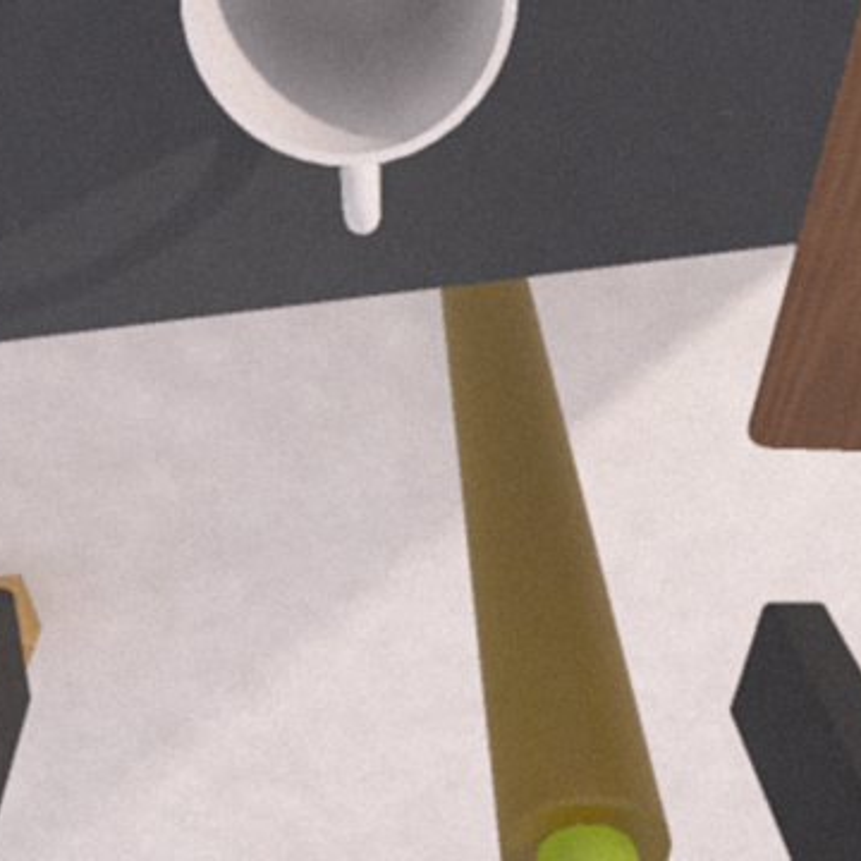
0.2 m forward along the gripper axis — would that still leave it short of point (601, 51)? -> yes
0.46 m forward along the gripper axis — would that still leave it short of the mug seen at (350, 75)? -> no
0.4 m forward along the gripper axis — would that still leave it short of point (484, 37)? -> no
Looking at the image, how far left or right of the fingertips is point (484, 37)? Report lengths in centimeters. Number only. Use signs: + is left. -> -3.6
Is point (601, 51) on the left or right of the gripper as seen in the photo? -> right
